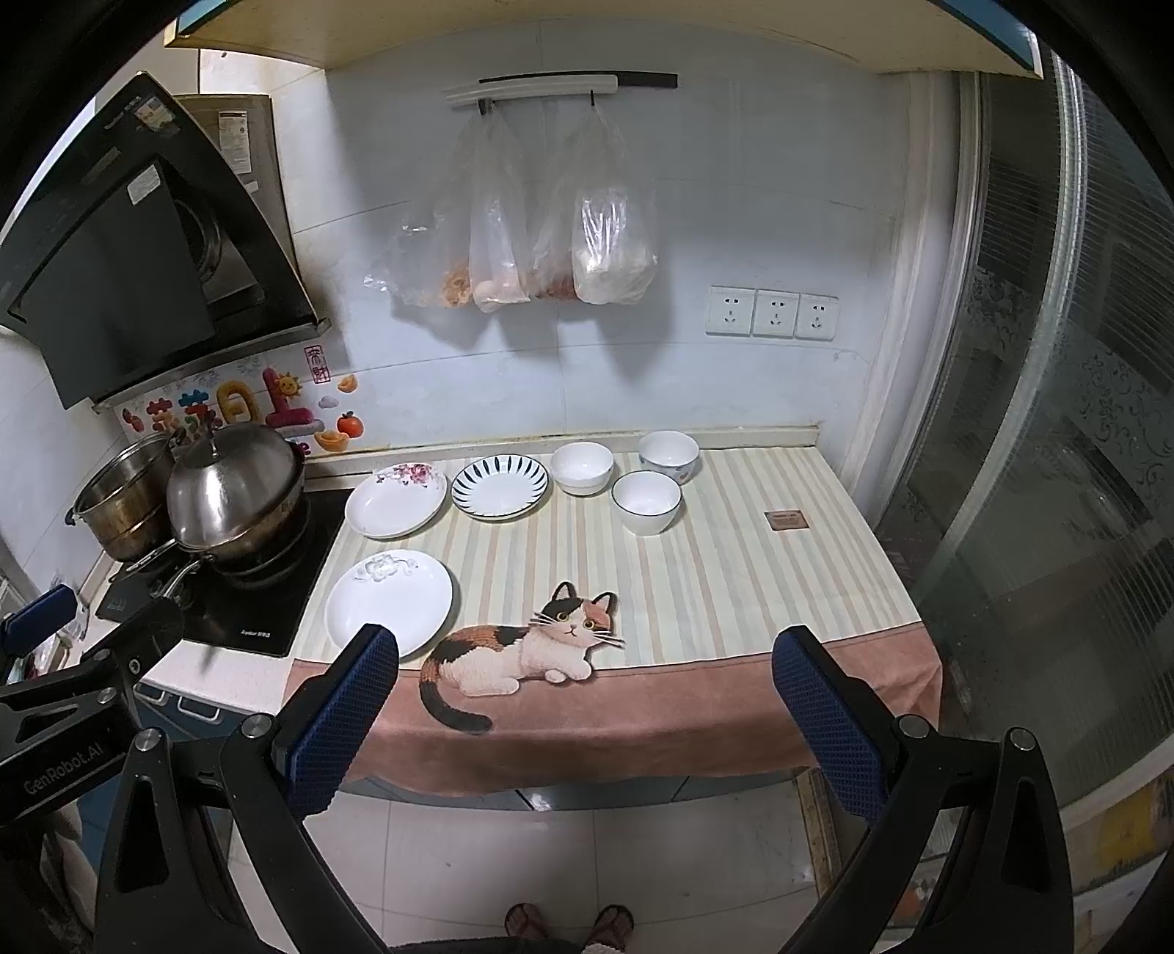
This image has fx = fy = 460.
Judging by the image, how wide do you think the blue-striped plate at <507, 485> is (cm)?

17.8 centimetres.

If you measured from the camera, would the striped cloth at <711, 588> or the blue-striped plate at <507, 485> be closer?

The striped cloth.

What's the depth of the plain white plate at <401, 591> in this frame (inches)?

25.9 inches.

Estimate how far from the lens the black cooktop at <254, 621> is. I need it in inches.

23.4 inches.

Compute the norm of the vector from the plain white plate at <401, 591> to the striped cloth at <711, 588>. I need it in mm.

471 millimetres.

